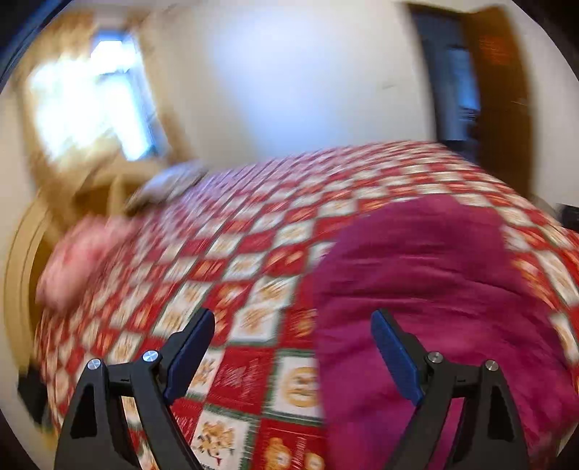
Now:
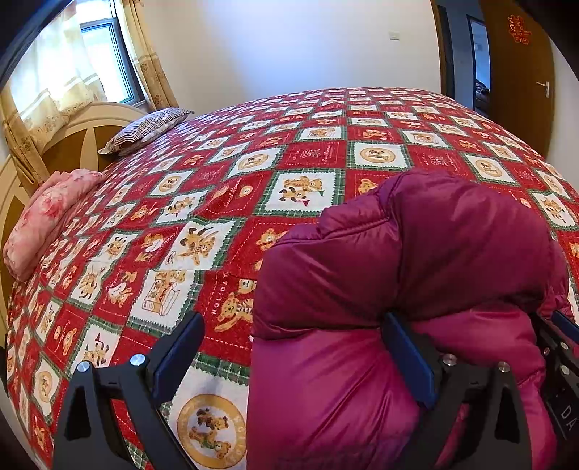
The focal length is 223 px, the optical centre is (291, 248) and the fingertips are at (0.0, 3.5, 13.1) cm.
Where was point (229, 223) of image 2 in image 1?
[289, 281]
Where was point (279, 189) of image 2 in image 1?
[319, 256]
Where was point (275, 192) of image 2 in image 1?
[317, 258]
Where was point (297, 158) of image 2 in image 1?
[325, 231]
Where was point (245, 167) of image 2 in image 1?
[287, 237]
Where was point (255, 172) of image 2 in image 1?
[297, 242]
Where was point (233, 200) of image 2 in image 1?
[287, 264]
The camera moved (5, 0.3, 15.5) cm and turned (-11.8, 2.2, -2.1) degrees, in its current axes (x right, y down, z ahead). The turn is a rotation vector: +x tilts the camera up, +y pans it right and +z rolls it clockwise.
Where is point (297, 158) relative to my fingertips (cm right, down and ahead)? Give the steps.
Match in image 1: (325, 231)
Lens distortion: too large to triangulate
Estimated depth ≈ 31.2 cm
Right of the camera ≈ 0.8 cm
Down from the camera ≈ -13.5 cm
Offset = (right, down, depth) - fingertips = (0.8, -13.5, 31.2) - (0.0, 3.5, 13.1) = (0.8, -17.0, 18.1) cm
If I closed now, would that point be between the fingertips? no
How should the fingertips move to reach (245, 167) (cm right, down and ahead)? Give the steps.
Match in image 1: (287, 237)
Lens distortion: too large to triangulate
Estimated depth ≈ 33.1 cm
Right of the camera ≈ -7.3 cm
Down from the camera ≈ -12.9 cm
Offset = (right, down, depth) - fingertips = (-7.3, -12.9, 33.1) - (0.0, 3.5, 13.1) = (-7.3, -16.4, 20.0) cm
If I closed now, would that point be between the fingertips? no
